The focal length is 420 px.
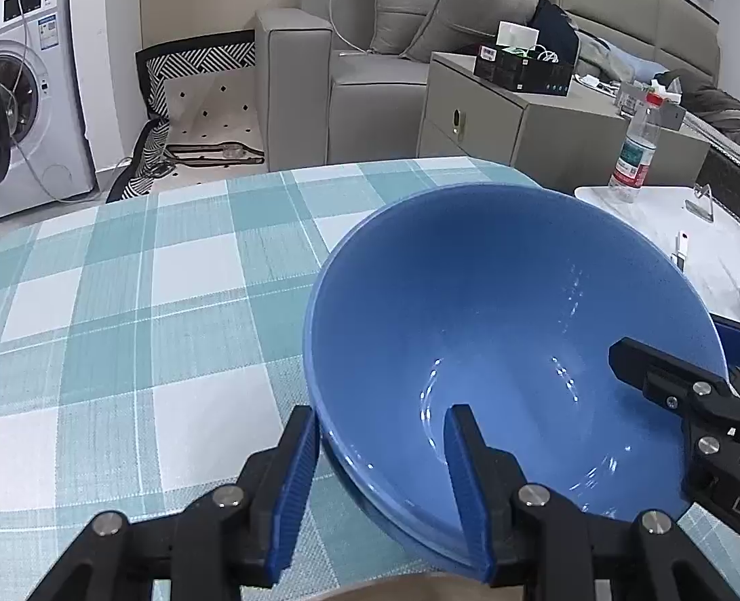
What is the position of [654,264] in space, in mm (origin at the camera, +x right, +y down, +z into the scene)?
(134, -18, 163)

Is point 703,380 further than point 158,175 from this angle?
No

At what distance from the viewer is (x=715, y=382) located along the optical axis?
0.104 meters

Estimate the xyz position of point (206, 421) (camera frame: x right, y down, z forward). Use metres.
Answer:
(-0.096, 0.070, 0.224)

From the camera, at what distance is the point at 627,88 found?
2.427ft

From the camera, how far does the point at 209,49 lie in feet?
4.867

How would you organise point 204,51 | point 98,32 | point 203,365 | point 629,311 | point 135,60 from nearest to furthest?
point 629,311 → point 203,365 → point 98,32 → point 135,60 → point 204,51

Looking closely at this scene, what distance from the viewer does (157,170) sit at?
135.0 centimetres

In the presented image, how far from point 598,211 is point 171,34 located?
1916 mm

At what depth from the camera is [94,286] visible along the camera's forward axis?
29.6 cm

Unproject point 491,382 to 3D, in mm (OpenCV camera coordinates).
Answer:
(62, 42, 204)

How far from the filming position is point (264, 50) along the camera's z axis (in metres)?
1.031

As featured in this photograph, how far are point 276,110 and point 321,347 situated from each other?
1.141 m

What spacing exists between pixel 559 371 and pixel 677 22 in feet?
10.385

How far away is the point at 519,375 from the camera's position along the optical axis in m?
0.204

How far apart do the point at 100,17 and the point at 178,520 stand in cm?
147.3

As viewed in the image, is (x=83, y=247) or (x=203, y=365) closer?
(x=203, y=365)

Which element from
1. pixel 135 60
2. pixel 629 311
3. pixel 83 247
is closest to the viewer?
pixel 629 311

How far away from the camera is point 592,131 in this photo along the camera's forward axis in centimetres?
70.1

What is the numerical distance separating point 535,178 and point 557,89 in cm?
20.6

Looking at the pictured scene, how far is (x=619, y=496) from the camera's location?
12.8 cm

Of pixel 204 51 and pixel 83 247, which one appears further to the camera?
pixel 204 51

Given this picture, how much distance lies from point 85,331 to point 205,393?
0.398 feet
